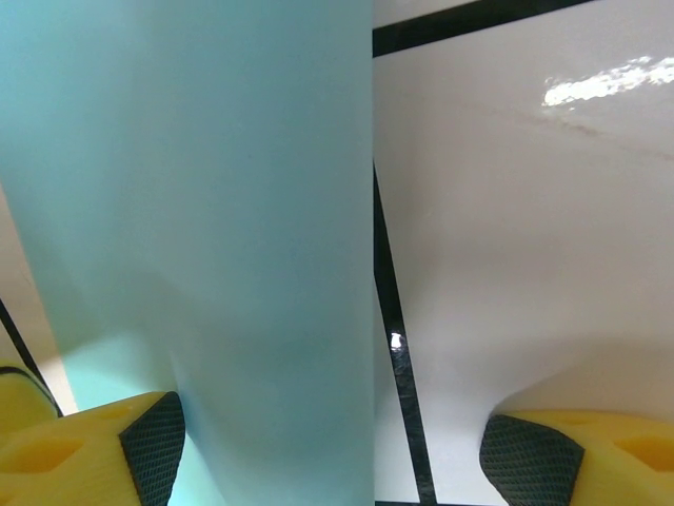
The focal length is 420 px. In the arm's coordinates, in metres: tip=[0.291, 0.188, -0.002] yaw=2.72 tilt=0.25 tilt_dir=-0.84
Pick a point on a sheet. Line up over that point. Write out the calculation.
Sheet: at (200, 211)
Where the gripper would land: (345, 411)
Error right in the image: about -0.024 m
Error up in the image: about 0.048 m
Image right, in the arm's axes = (cos(yaw), sin(yaw)) = (cos(2.72), sin(2.72)) = (-0.912, 0.409)
Image up, in the arm's axes = (-sin(yaw), cos(yaw)) = (-0.409, -0.912)
Move = error right * image right + error up * image up = -0.024 * (-0.912, 0.409) + 0.048 * (-0.409, -0.912) = (0.002, -0.054) m
Goal = tip + move = (0.291, 0.188) + (0.002, -0.054) = (0.293, 0.134) m
Length of the move = sqrt(0.002^2 + (-0.054)^2) = 0.054 m
Lined up to begin with (within 0.02 m)? 0.054 >= 0.02, so no
